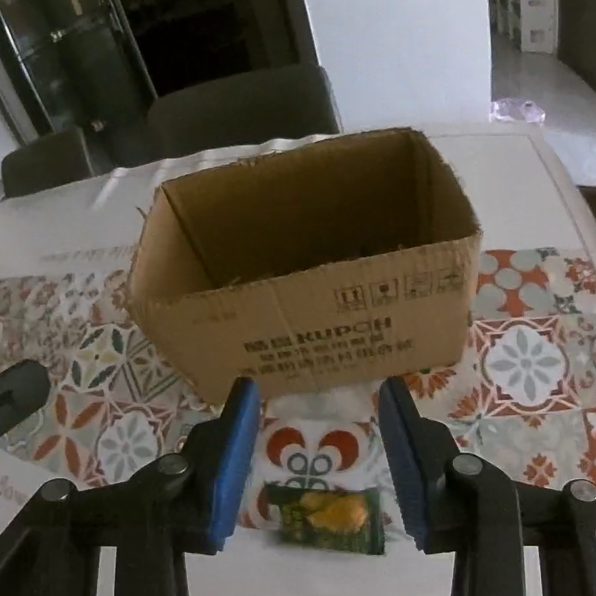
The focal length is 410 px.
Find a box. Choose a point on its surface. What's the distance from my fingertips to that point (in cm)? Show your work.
Where the fingertips would meet: at (322, 390), depth ≈ 12.9 cm
Box: at (245, 287), depth ≈ 23.0 cm
Forward = object depth - fingertip depth = 23.0 - 12.9 = 10.1 cm
Right of the fingertips ≈ -4.3 cm
Down from the fingertips ≈ -3.2 cm
Total distance = √(forward² + right² + down²) = √(10.1² + (-4.3)² + (-3.2)²) = 11.4 cm
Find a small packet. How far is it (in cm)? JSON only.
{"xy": [314, 518], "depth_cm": 26.5}
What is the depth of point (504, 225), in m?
0.428
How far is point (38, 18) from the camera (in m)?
1.178
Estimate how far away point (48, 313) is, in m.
0.490
